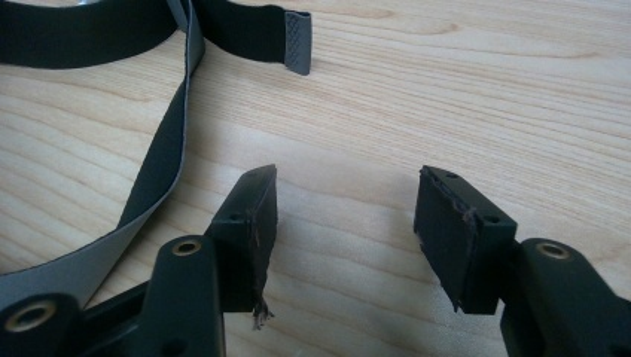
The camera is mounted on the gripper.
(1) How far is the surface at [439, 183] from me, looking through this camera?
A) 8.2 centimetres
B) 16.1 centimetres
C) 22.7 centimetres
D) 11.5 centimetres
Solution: A
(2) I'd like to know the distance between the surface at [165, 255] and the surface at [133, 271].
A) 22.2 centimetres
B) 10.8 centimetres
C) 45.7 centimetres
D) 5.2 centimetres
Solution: D
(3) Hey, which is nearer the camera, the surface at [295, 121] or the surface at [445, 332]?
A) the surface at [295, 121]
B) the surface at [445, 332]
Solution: B
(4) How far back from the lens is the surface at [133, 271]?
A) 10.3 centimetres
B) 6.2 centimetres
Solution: A
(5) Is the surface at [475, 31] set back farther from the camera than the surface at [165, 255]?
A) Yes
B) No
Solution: A
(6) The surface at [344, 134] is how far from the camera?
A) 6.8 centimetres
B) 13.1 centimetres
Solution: B
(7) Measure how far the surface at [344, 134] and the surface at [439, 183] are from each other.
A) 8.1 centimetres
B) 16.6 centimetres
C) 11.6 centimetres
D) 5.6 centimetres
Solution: D
